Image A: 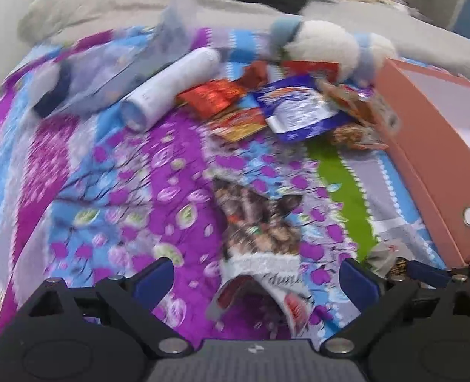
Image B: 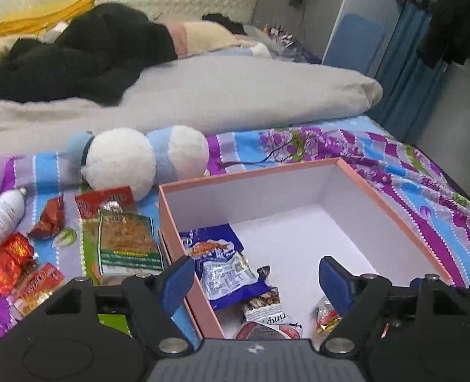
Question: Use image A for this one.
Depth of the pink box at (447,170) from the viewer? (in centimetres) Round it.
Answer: 26 centimetres or so.

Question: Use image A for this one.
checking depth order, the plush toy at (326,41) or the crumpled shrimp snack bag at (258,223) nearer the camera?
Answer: The crumpled shrimp snack bag is closer to the camera.

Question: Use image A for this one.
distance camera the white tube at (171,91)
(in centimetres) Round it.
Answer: The depth is 38 centimetres.

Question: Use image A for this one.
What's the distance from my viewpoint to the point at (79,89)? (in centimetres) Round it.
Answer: Maybe 38 centimetres.

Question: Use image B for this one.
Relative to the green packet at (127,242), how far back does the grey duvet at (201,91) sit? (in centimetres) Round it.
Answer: By about 33 centimetres.

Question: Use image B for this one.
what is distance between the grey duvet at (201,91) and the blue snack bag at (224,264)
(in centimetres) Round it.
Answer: Roughly 51 centimetres.

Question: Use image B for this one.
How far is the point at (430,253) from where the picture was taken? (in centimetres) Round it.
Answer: Looks like 35 centimetres.

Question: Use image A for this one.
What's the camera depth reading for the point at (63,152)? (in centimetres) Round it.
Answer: It's roughly 32 centimetres from the lens.

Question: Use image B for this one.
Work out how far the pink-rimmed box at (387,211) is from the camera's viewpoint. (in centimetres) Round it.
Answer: 43 centimetres, roughly.

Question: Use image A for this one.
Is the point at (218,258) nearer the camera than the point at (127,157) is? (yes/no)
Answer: Yes

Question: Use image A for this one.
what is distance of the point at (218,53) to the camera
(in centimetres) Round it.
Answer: About 49 centimetres from the camera.

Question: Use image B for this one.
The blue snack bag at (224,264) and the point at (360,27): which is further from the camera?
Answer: the point at (360,27)

